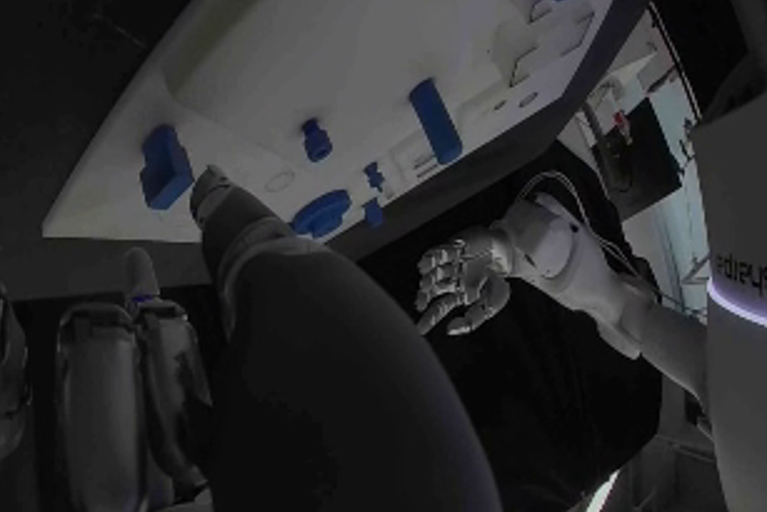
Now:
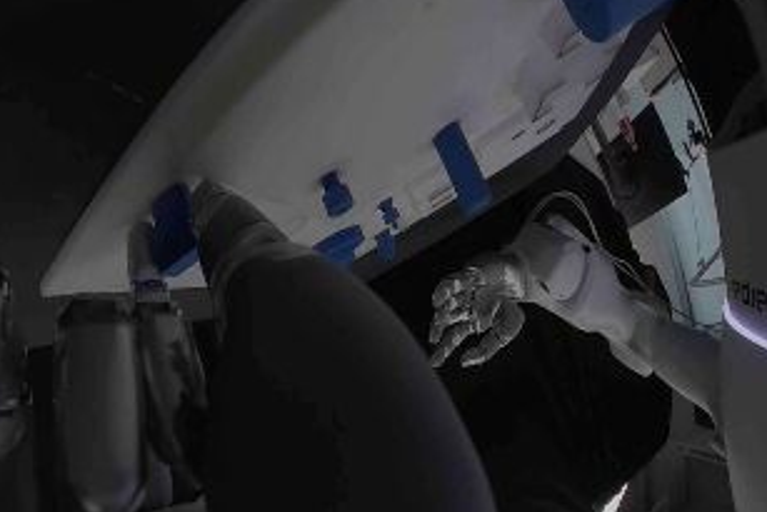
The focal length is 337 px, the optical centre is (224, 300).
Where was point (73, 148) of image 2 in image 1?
[76, 90]
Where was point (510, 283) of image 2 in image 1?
[497, 257]
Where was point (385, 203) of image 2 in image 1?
[371, 167]
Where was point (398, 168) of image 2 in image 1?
[379, 127]
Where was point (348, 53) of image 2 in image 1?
[318, 4]
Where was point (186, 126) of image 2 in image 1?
[176, 68]
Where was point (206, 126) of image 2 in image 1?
[193, 67]
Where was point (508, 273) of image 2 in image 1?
[495, 247]
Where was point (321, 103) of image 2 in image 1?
[296, 51]
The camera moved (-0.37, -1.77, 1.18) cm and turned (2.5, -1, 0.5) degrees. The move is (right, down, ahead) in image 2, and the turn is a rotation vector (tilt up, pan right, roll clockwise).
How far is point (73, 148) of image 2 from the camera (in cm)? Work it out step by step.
Same point in image 1: (76, 90)
Lens distortion: too large to triangulate
Depth by eye ≈ 10.6 cm
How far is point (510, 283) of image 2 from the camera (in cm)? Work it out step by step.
Same point in image 1: (497, 257)
Lens distortion: too large to triangulate
Depth by eye ≈ 35.6 cm
